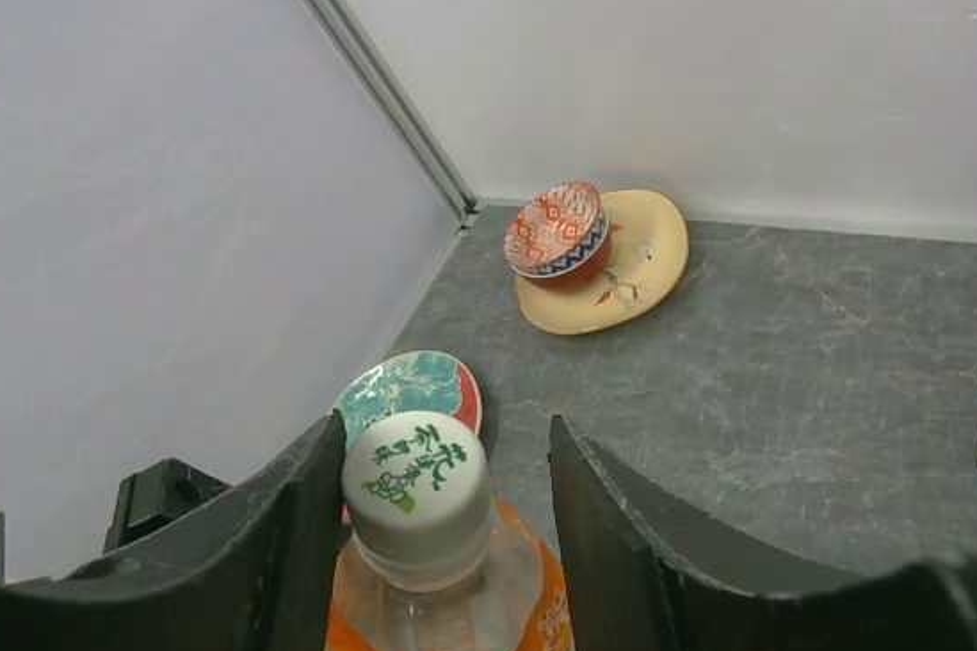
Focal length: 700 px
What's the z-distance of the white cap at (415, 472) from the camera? 0.134 m
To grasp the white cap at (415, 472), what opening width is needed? 0.027 m
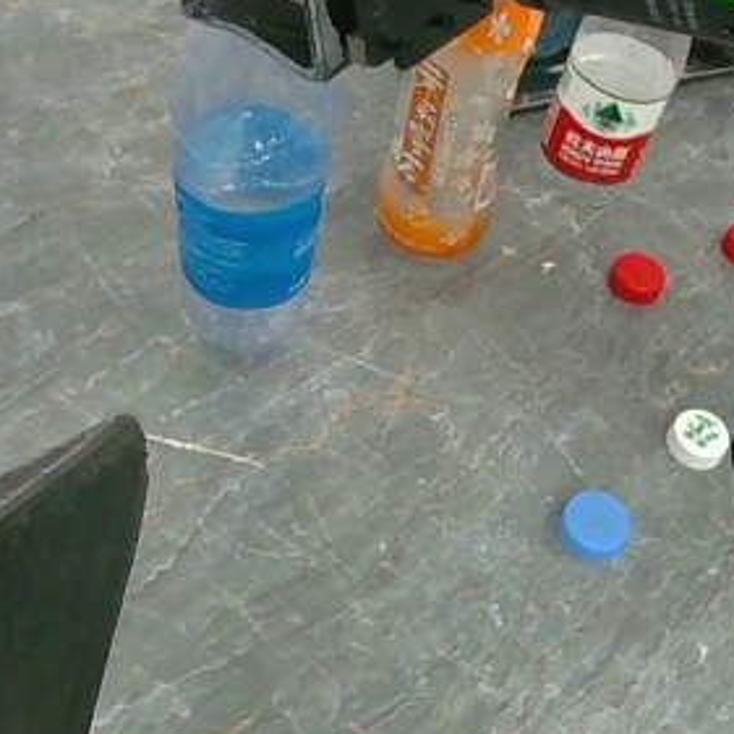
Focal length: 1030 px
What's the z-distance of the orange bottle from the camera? 0.487 m
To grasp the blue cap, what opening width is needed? 0.032 m
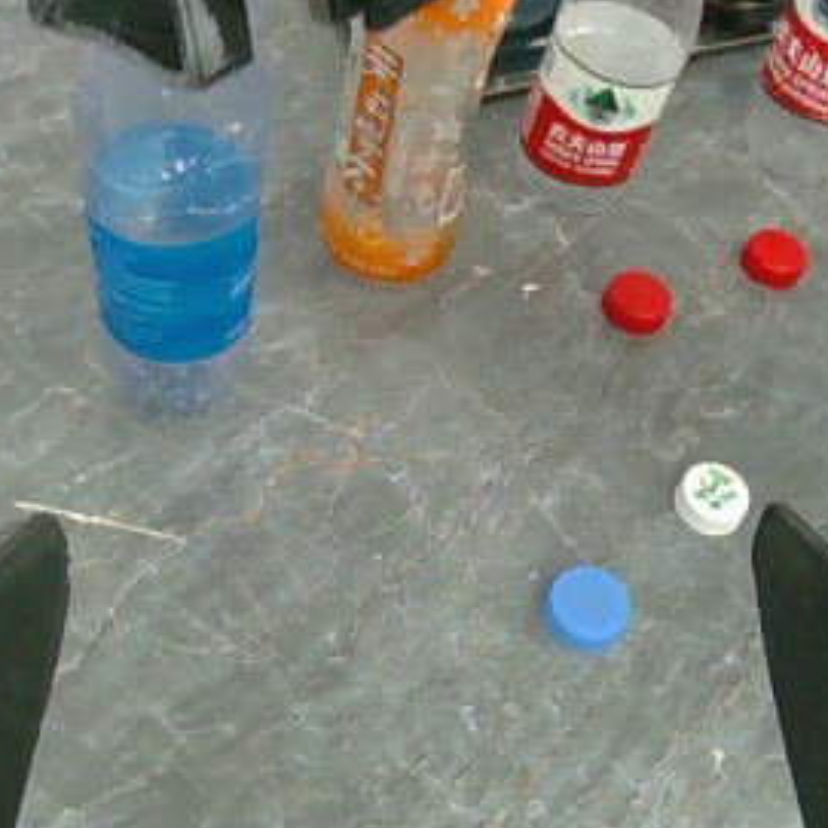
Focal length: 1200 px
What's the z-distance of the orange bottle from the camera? 0.502 m
